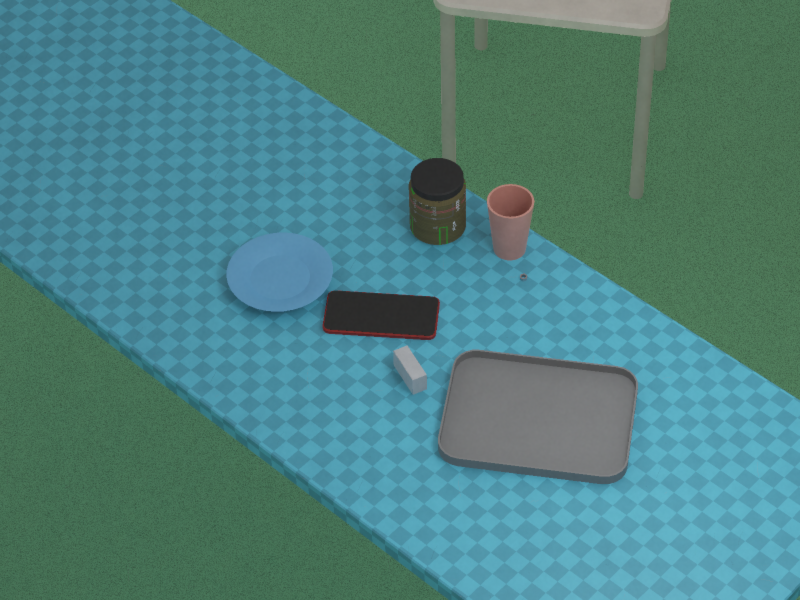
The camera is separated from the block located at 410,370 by 9.7 feet.
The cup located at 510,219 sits 10.0 feet from the camera.
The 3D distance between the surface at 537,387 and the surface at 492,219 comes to 0.8 feet.
